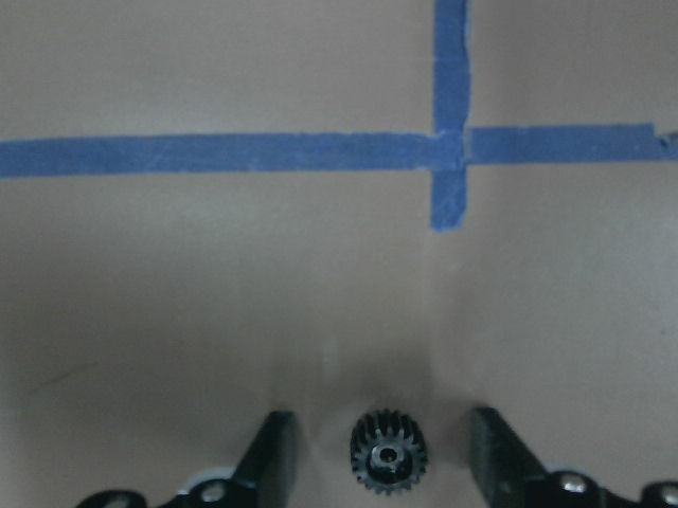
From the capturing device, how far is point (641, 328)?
0.143 m

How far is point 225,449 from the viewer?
0.489ft

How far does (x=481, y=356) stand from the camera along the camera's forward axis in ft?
0.473

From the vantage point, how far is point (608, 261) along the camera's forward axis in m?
0.139

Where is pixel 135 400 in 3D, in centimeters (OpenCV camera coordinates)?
(-6.1, 4.3, 14.5)

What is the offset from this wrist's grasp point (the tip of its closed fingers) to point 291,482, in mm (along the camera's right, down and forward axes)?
(-28, 12, -10)

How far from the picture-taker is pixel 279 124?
130 mm

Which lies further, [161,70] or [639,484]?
[639,484]

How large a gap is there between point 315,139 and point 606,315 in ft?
0.320

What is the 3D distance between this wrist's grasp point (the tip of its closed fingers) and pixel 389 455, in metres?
0.016

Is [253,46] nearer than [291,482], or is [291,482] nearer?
[253,46]

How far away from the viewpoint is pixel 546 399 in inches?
5.80

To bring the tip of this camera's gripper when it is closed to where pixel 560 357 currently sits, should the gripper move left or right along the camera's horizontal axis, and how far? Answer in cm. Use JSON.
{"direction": "right", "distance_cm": 5.2}

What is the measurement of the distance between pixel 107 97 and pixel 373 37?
7.1cm

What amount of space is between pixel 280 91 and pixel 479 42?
2.08 inches

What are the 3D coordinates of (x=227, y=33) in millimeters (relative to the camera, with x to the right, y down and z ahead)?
(-29, -57, 125)

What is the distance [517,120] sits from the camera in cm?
13.0

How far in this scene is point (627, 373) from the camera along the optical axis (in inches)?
5.75

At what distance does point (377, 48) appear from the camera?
0.414 feet

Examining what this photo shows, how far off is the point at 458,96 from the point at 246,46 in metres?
0.056

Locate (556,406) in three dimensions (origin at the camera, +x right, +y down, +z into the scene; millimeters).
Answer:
(65, 46, 148)

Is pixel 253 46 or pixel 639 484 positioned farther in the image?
pixel 639 484

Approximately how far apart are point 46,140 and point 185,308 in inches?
2.27

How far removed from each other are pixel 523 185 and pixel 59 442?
15.5 cm
